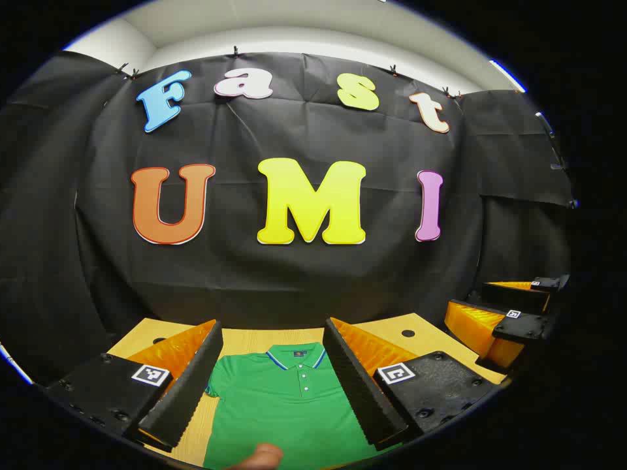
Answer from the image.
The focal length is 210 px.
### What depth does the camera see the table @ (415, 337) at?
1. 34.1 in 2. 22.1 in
2

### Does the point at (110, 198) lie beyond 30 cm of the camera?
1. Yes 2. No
1

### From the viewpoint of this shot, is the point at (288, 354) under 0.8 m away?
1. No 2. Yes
2

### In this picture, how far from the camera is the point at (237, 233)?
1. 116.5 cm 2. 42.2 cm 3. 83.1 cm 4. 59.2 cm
4

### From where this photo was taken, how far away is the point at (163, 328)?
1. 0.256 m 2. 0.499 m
2

